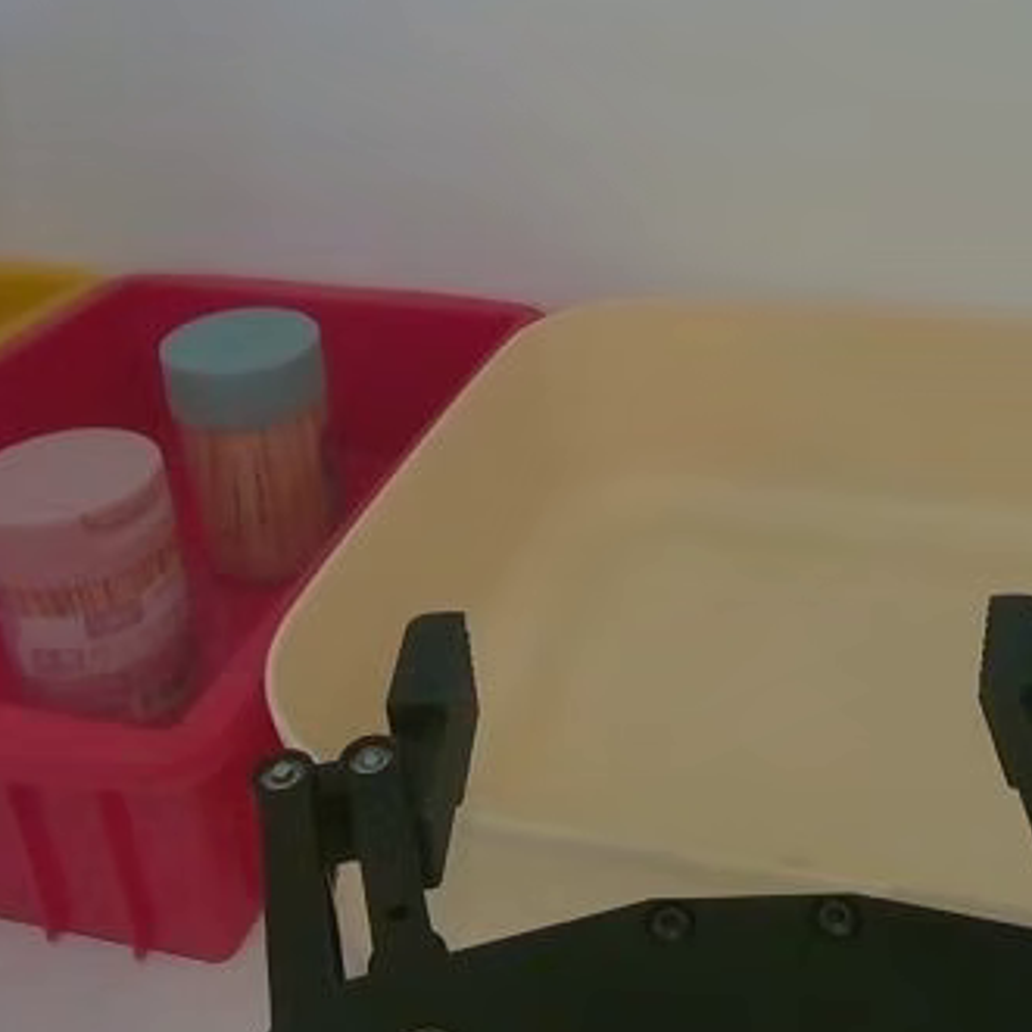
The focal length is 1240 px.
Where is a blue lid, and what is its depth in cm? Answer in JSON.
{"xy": [244, 372], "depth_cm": 37.5}
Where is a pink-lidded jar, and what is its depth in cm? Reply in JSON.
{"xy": [70, 522], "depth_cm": 30.2}
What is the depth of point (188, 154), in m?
0.473
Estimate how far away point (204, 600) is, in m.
0.406
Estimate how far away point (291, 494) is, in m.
0.400
